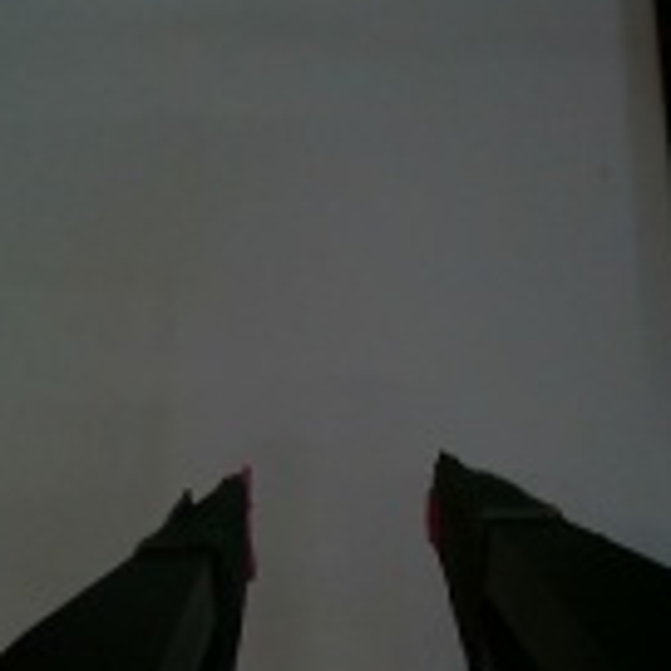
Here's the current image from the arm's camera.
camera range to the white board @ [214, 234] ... 25.3 centimetres
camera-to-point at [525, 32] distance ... 27.4 centimetres
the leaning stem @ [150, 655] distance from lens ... not in the image
